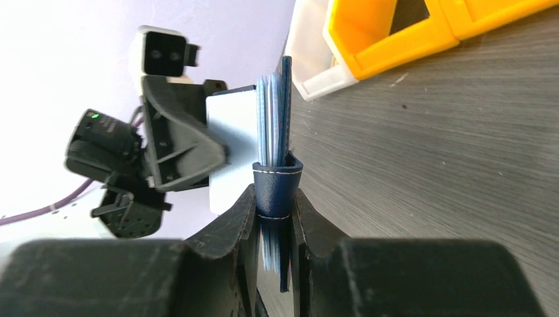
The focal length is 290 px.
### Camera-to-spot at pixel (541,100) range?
about 18.7 cm

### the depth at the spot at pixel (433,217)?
about 23.5 cm

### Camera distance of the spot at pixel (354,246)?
about 3.4 cm

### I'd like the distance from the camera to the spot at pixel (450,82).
about 25.1 cm

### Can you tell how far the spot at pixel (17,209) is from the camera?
about 63.8 cm

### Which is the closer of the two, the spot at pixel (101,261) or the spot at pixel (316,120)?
the spot at pixel (101,261)

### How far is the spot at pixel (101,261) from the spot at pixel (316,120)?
about 43.2 cm

